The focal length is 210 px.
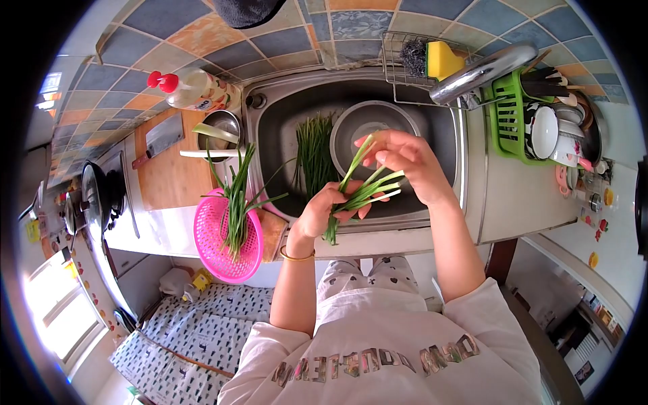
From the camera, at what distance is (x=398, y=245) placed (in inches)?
21.02

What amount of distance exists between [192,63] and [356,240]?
1.855ft

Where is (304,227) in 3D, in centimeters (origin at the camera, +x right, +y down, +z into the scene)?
(-4.5, 2.8, 30.5)

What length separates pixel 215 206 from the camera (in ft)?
1.599

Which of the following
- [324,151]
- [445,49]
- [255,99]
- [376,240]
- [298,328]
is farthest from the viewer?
[324,151]

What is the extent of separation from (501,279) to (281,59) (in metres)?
2.163

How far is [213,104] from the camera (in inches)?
14.00

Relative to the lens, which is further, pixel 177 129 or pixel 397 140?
pixel 177 129

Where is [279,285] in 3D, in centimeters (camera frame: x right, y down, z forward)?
(-9.4, 13.2, 32.9)

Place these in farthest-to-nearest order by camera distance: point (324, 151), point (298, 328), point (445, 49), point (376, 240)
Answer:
point (324, 151) > point (376, 240) > point (298, 328) > point (445, 49)

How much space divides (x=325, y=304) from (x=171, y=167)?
603 millimetres

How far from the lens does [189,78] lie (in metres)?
0.275

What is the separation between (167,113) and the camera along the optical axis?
0.427 metres

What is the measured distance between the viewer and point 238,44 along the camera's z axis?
0.250 m

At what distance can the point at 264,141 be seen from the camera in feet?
2.023

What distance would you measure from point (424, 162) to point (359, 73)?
0.309 m

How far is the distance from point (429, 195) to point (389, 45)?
11.56 inches

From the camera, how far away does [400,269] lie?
611 millimetres

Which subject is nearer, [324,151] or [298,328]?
[298,328]

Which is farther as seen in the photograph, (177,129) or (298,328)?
(177,129)

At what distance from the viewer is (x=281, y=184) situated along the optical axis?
65.6cm

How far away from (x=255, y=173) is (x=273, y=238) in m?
0.172

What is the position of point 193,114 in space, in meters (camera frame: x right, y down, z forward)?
(-0.384, -0.257, 0.429)
